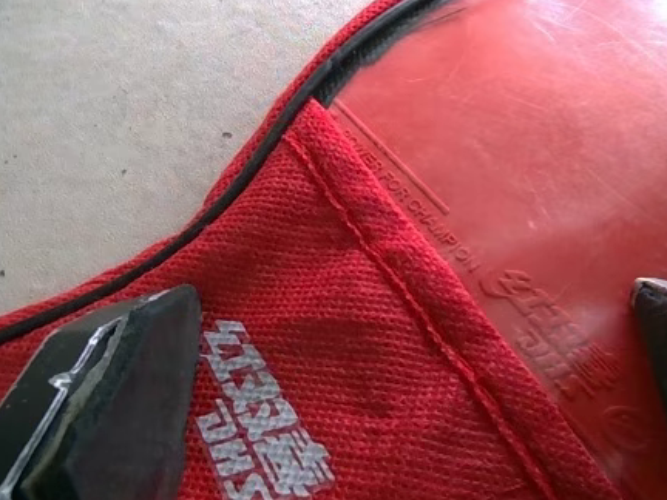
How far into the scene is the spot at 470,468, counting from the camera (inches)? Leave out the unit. 3.4
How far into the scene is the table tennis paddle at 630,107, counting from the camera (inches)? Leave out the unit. 4.6
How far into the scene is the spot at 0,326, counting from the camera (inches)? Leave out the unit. 4.3
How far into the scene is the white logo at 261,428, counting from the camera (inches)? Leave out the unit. 3.7
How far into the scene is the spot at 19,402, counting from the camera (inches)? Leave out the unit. 2.6
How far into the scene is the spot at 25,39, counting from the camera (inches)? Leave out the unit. 5.7
